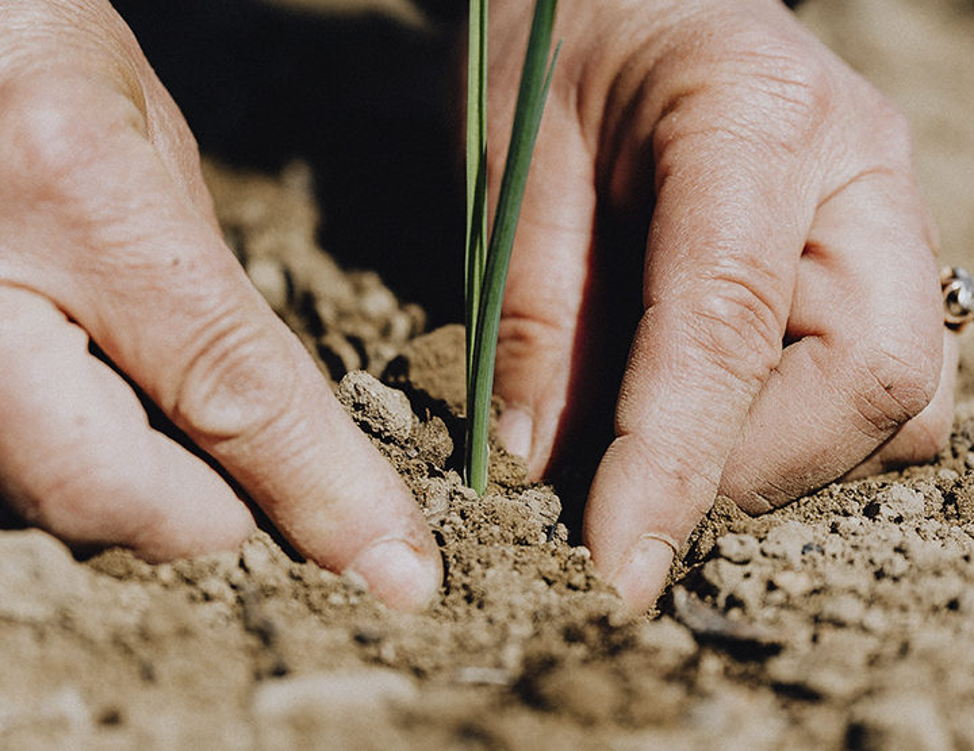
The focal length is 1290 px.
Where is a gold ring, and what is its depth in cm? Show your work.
Pixel: (957, 297)
Endpoints: (955, 267), (959, 330)
Apparent size = √((959 − 955)² + (330 − 267)²) = 63 px
Physical size ≈ 1.1 cm
Depth = focal length × physical size ÷ apparent size = 1290 × 1.1 ÷ 63 = 22.5 cm
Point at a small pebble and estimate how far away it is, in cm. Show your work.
Pixel: (376, 406)
Endpoints: (342, 379), (410, 432)
Apparent size = √((410 − 342)² + (432 − 379)²) = 86 px
Physical size ≈ 1.2 cm
Depth = focal length × physical size ÷ apparent size = 1290 × 1.2 ÷ 86 = 18.0 cm
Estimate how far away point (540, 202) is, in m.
0.219
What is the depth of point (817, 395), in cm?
19.1
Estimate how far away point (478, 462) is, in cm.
18.2
